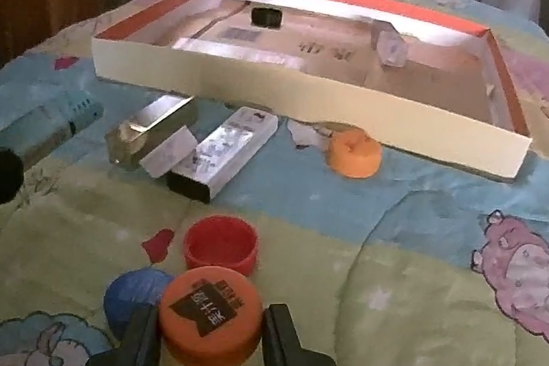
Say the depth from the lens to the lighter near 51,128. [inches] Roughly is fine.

6 inches.

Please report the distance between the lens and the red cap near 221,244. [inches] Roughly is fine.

7 inches.

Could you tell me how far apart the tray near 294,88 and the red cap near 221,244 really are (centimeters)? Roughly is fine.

12 centimeters.

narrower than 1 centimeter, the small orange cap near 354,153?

No.

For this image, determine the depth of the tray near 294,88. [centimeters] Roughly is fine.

26 centimeters.

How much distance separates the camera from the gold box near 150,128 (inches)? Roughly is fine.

9 inches.

